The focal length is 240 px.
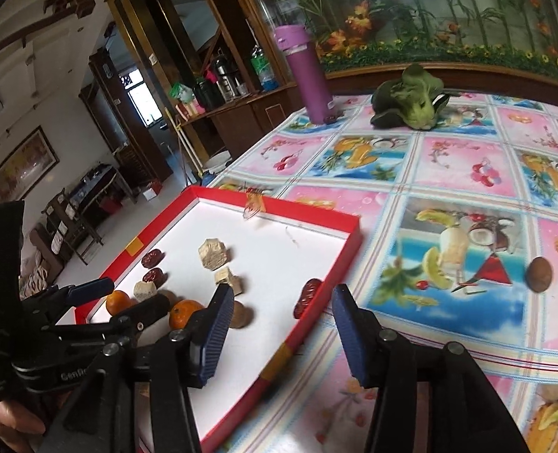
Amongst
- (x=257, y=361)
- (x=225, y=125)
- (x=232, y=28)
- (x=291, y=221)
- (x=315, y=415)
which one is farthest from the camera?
(x=225, y=125)

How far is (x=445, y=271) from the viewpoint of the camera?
140 millimetres

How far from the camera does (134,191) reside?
3.377 m

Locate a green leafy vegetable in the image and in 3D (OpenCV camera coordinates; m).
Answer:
[414,100], at (0.188, -0.177, 0.262)

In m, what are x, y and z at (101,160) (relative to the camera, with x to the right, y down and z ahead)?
(-3.474, -1.279, 3.600)

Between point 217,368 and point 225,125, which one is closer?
point 217,368

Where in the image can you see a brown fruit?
[539,274]

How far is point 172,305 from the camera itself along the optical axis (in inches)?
7.84

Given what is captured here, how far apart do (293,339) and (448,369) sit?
0.097m

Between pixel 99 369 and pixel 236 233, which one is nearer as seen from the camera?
pixel 99 369

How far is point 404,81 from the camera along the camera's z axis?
25.4 centimetres

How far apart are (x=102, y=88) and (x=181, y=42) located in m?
1.935

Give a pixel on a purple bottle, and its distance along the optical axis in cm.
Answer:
[305,77], 38.5 cm

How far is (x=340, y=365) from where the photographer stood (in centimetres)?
12.6

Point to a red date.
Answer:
(308, 298)

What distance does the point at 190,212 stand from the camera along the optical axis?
32.9 centimetres

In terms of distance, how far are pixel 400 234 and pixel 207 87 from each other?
65.68 inches

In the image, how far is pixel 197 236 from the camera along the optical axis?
0.277 meters

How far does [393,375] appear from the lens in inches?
1.97

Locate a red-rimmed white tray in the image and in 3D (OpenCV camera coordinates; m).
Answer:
(348, 244), at (0.049, 0.013, 0.165)

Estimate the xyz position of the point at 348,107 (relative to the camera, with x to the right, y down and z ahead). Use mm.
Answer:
(153, -266, 470)

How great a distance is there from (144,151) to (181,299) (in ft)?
11.773
